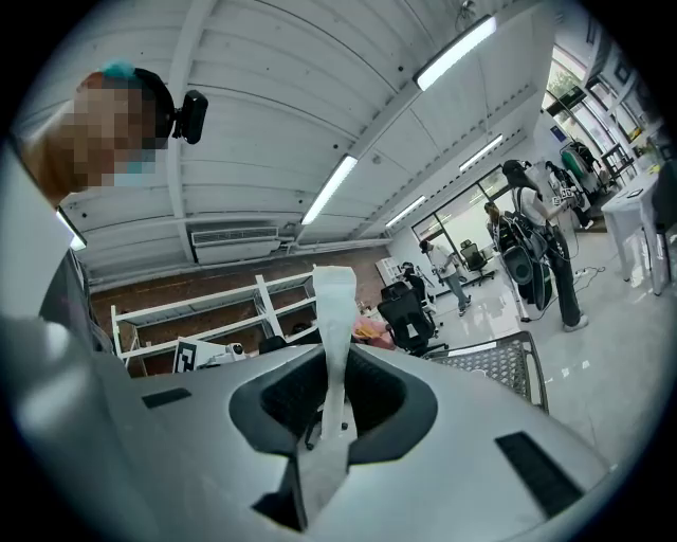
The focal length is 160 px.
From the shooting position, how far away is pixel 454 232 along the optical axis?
4.297 metres

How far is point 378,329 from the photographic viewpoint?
8.013 ft

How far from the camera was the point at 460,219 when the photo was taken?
4.085 meters

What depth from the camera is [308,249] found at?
3232 millimetres

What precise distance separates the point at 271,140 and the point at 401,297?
216.4cm

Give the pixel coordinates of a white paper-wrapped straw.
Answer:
[339, 308]

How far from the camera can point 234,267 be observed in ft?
8.240

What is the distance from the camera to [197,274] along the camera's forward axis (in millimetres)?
2085

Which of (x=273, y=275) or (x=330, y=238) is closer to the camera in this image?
(x=273, y=275)

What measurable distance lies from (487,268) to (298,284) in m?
4.805

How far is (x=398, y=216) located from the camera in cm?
368.1

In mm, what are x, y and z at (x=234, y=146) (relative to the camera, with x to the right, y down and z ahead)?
(-1024, -1184, 1172)

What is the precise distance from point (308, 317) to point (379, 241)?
127.97 inches

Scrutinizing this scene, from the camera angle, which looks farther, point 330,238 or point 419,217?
point 419,217

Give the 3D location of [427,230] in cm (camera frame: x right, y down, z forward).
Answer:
(296.7, -125.0, 486.8)

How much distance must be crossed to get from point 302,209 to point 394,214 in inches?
111.93

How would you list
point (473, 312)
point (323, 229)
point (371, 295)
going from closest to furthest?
point (473, 312)
point (323, 229)
point (371, 295)

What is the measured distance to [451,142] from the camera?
2136 millimetres
